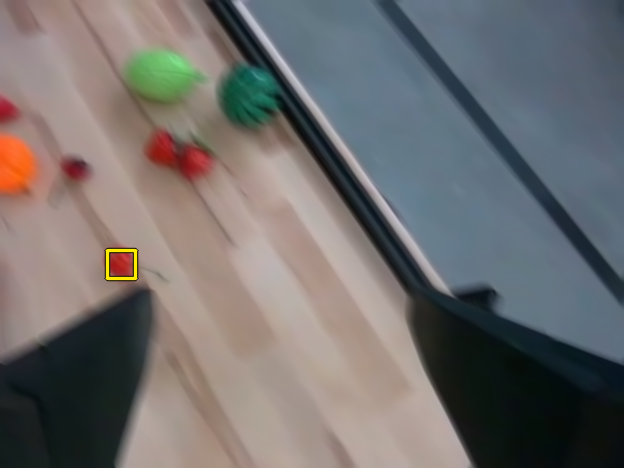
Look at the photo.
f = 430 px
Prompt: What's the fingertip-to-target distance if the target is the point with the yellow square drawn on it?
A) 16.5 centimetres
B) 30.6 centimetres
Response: B

